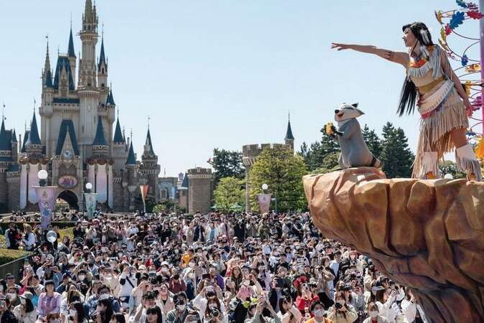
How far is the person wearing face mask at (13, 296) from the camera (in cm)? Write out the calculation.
Edges: (14, 286), (14, 307)
Physical size ≈ 36.0 cm
Apparent size = 307 − 286 = 21 px
Focal length ≈ 780 px
Depth = focal length × physical size / apparent size = 780 × 36.0 / 21 = 1337.1 cm
